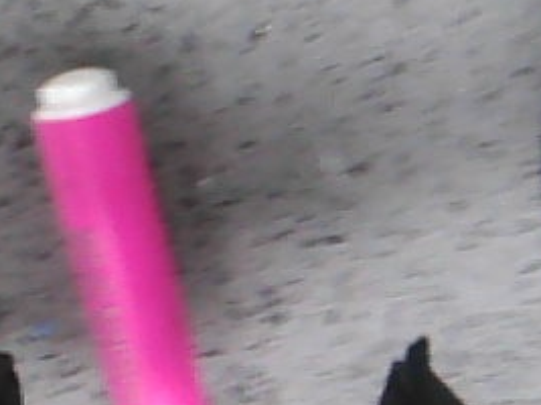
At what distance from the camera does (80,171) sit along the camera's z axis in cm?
15.9

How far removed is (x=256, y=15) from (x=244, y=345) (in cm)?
6.1

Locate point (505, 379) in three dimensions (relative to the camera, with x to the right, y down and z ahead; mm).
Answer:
(48, 36, 211)

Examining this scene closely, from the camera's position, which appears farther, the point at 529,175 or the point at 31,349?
the point at 529,175

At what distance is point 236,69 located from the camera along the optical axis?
0.178 m

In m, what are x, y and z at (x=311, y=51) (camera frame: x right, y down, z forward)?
(0.007, -0.028, 0.183)

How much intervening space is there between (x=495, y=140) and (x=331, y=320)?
48 mm

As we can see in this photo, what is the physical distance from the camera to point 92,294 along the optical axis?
0.549 ft

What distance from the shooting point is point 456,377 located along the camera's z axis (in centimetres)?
20.7

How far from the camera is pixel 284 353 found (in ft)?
0.629

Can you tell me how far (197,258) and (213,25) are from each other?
42 millimetres

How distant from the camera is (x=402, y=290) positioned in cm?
19.8

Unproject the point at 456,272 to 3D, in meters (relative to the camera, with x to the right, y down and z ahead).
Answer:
(0.037, 0.014, 0.202)

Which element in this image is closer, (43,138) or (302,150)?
(43,138)

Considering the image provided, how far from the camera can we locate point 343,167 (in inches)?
7.45

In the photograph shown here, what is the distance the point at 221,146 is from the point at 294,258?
1.03 inches

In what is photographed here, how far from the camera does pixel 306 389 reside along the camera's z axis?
19.5 cm

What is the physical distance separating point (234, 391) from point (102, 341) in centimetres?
3.1

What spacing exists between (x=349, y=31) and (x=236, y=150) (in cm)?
3.1

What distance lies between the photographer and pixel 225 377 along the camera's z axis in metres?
0.188

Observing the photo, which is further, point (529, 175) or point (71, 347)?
point (529, 175)
